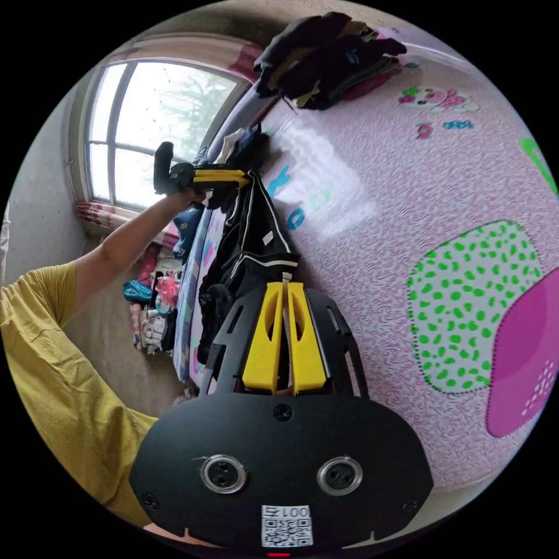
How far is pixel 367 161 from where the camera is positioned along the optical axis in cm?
16.5

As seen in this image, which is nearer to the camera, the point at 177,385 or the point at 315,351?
the point at 315,351

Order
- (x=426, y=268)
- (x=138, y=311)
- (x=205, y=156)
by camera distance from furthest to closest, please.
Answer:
(x=138, y=311) > (x=205, y=156) > (x=426, y=268)

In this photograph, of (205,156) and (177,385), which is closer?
(205,156)

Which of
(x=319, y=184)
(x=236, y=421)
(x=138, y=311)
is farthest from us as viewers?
(x=138, y=311)

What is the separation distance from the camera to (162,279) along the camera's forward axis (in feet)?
4.90

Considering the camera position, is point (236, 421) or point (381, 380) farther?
point (381, 380)

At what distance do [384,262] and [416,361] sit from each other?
0.10m

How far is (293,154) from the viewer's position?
0.32 metres

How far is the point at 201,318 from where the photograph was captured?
0.65 metres

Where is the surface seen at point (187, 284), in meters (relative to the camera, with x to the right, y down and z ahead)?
(-0.571, 0.002, 0.912)

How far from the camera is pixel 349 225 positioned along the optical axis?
17.9 cm

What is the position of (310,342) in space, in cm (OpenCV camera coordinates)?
(1.4, 2.8, 7.4)

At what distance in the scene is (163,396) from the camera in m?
2.05

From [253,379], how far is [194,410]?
0.03 m

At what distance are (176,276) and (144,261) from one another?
1323mm

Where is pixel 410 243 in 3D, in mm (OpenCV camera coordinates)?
(123, -39, 122)

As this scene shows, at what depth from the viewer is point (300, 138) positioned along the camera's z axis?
12.13 inches

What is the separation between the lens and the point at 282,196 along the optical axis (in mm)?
310

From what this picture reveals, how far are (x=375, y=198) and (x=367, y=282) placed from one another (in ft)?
0.33

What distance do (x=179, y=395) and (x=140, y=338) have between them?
1.27m

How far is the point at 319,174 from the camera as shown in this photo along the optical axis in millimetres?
236

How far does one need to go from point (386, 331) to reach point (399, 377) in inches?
1.78
